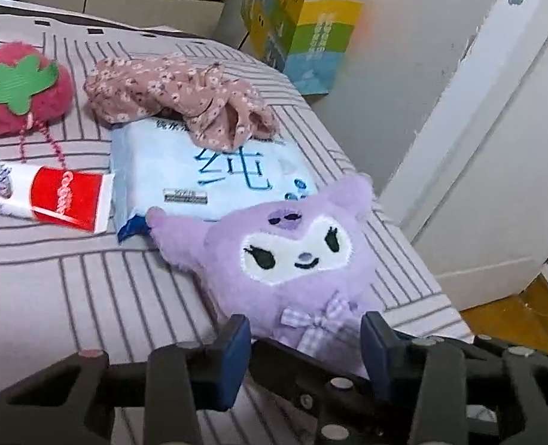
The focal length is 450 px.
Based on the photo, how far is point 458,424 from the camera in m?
0.065

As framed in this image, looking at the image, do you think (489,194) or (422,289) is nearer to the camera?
(422,289)

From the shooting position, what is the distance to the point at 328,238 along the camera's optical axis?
192mm

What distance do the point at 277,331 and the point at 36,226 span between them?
0.122 meters

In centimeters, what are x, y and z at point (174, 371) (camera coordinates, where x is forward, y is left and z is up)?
(9.2, 2.2, -3.2)

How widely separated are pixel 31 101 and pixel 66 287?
0.348 feet

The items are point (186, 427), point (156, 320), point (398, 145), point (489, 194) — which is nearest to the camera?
point (186, 427)

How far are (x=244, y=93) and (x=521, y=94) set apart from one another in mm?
554

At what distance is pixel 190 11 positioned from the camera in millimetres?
985

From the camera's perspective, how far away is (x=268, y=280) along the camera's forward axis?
0.177 meters

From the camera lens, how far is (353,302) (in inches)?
7.25

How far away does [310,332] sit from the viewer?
0.168 metres

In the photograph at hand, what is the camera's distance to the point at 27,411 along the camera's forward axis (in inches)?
2.56

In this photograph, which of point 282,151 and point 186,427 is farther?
point 282,151

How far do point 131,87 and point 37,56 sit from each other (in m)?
0.063

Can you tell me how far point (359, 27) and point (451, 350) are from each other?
26.61 inches

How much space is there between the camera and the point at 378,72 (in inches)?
25.59

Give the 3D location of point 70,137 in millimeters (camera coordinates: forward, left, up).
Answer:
(233, 116, 48)

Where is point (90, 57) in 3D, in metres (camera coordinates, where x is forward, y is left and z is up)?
(0.316, 0.147, 0.129)

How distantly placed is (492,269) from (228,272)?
111.5cm

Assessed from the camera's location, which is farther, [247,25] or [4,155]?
[247,25]

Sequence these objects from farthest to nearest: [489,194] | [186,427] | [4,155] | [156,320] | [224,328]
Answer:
[489,194] > [4,155] > [156,320] > [224,328] > [186,427]

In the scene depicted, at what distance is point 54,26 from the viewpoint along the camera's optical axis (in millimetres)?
345
